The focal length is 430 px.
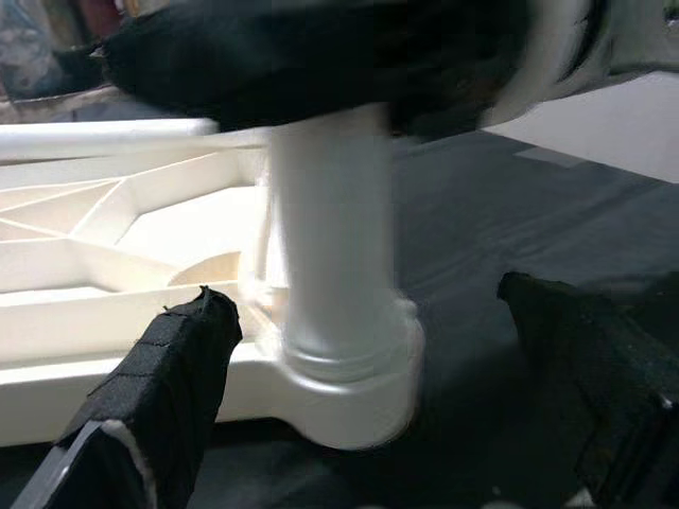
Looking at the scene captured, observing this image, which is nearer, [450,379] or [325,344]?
[325,344]

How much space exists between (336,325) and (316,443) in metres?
0.06

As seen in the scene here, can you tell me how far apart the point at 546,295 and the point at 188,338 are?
7.0cm

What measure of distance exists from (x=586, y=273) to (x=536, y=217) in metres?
0.07

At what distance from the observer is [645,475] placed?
0.208 feet

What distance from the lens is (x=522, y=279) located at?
0.324 feet

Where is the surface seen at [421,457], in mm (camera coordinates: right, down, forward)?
(29, 75, 162)

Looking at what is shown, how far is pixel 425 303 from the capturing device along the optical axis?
0.23 meters

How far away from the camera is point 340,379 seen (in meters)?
0.14

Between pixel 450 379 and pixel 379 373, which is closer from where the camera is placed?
pixel 379 373

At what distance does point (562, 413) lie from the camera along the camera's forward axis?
0.08 metres

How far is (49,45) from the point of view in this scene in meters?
0.96

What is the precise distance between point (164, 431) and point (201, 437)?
0.01 m

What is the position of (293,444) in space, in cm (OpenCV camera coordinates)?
(-2.0, 7.1, 16.4)

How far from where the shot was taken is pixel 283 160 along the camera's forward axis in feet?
0.38

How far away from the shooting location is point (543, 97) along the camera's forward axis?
0.405ft

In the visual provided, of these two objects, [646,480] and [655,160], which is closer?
[646,480]

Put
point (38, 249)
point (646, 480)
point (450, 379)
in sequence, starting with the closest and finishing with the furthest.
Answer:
point (646, 480) < point (450, 379) < point (38, 249)

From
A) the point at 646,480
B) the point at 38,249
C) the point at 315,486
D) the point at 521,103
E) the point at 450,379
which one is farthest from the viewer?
the point at 38,249

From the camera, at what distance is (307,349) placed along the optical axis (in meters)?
0.14

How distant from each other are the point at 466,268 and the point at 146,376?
0.714 ft

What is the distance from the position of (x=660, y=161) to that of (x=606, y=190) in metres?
0.13

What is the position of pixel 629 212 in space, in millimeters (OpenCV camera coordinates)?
(199, -31, 304)
